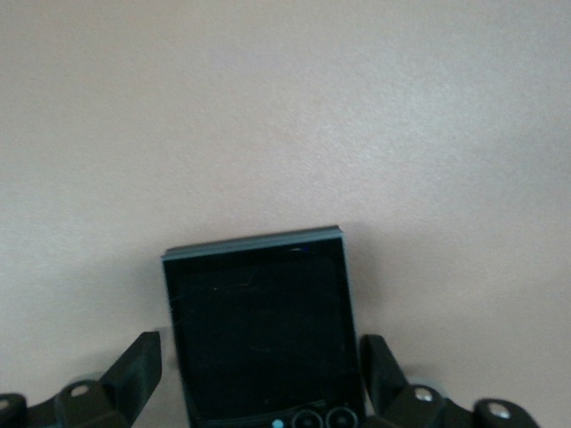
Depth check: which is nearer the camera, pixel x=335, y=167 or pixel x=477, y=413?
=> pixel x=477, y=413
What's the depth of the tabletop seen at x=285, y=116 in this frame?
=> around 14.6 centimeters
Estimate the camera's range to the small squarish black phone seen at x=262, y=330.
=> around 13.5 centimeters
Is pixel x=268, y=235 less than 30 centimeters from the camera? (Y/N)
=> Y
what is distance between pixel x=128, y=358 and the small squarish black phone seen at x=262, y=330
=> around 5.0 centimeters
